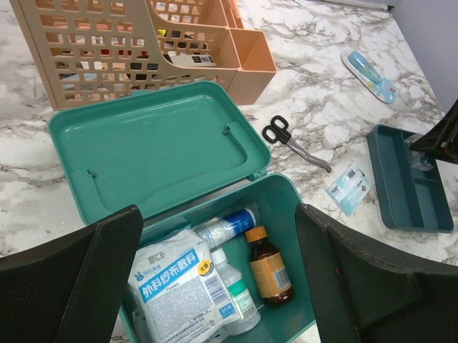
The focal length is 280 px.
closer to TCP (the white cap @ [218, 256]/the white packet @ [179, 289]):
the white packet
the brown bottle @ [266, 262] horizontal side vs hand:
right
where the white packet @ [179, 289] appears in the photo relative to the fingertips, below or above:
below
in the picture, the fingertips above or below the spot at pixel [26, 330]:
above
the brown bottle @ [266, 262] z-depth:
36.4 cm
